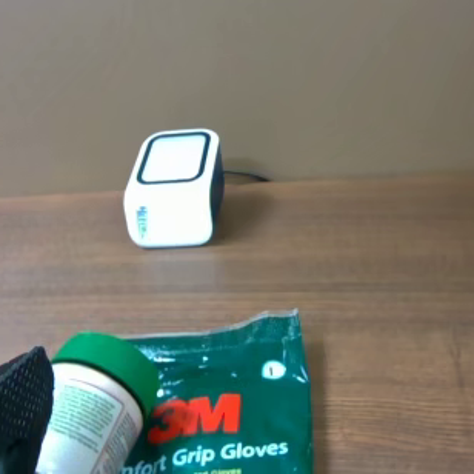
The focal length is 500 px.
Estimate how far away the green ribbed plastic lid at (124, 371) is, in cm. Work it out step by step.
Real size: about 5.8 cm
Edge pixels: (70, 340), (158, 391)
Size in pixels = sqrt((158 - 70)^2 + (391 - 340)^2) = 102 px
Distance = focal length * real size / size in pixels = 500 * 5.8 / 102 = 28.4 cm
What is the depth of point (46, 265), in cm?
50.8
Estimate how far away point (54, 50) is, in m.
0.591
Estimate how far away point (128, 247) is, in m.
0.529
